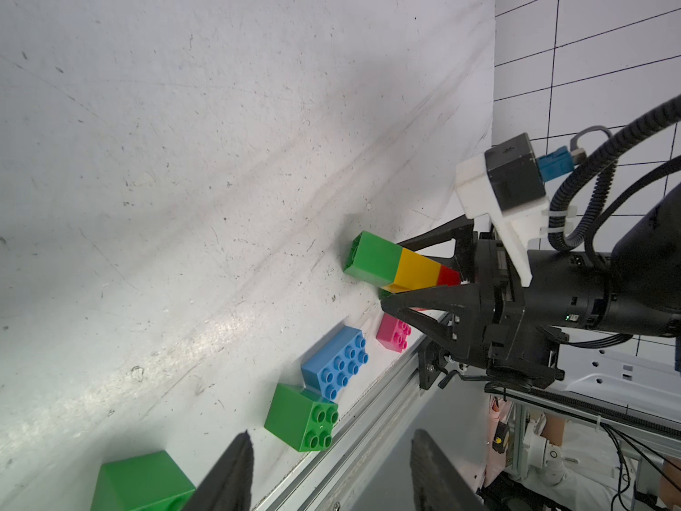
Question: How far should the end effector advance along its axis to be level with the blue brick at [335, 364]?
Answer: Roughly 133 millimetres.

Question: am i left of the blue brick at [335, 364]
Answer: Yes.

